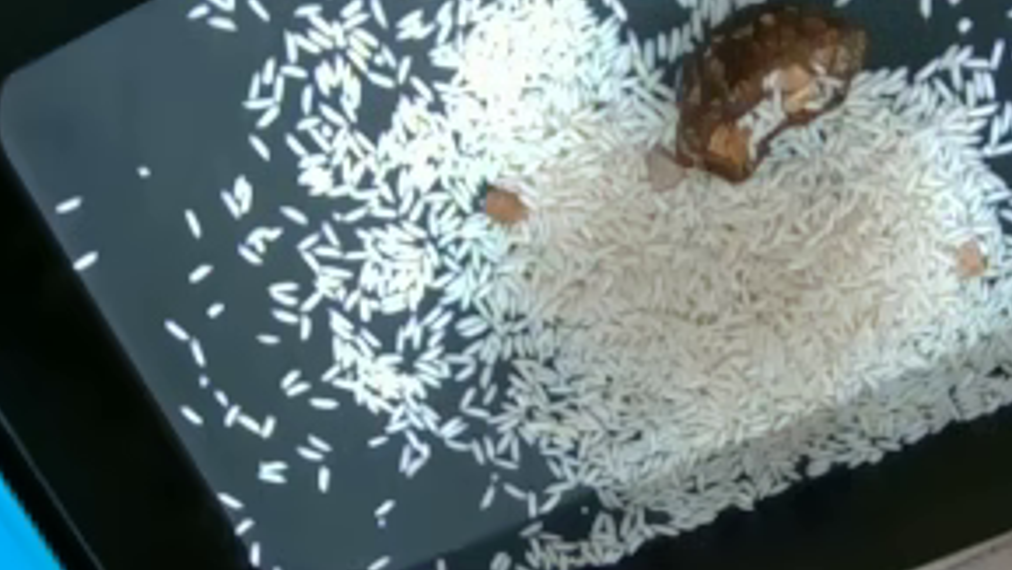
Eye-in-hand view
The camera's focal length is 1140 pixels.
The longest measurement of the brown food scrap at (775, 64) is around 4 cm.
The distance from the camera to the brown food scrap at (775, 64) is 23 cm.
